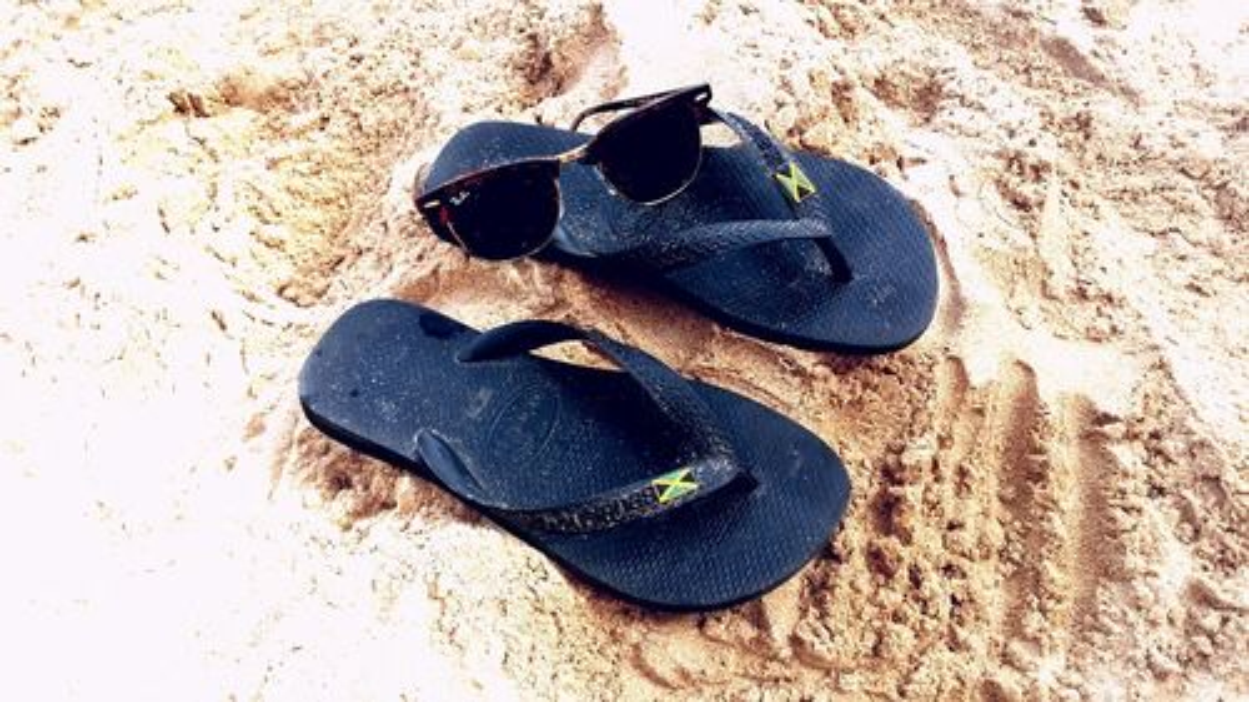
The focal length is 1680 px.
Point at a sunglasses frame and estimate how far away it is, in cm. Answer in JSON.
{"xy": [578, 153], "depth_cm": 76.7}
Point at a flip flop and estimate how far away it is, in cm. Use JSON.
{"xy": [585, 450], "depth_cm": 74.5}
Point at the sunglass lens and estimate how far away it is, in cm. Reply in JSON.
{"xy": [500, 211], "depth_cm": 76.1}
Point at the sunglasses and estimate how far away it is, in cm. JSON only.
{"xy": [533, 183], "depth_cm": 76.4}
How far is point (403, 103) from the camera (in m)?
0.896
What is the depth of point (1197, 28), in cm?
92.6
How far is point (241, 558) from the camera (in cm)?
71.3
